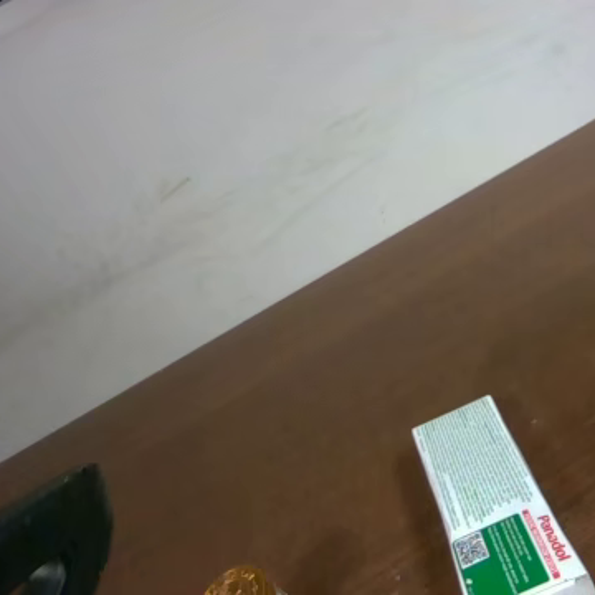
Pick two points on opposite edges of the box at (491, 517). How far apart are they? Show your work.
Physical span ≈ 4.6 cm
Opposite edges: (450, 538), (539, 494)
Span in the image = √((539 − 450)² + (538 − 494)²) = 99 px
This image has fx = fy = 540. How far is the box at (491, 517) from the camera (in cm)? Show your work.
Distance = focal length × physical span / span in the image = 540 × 4.6 / 99 = 25.1 cm
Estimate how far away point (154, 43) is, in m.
0.51
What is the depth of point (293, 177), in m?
0.59
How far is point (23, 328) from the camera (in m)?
0.58
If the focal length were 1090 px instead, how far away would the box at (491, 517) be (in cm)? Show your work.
Distance = focal length × physical span / span in the image = 1090 × 4.6 / 99 = 50.6 cm
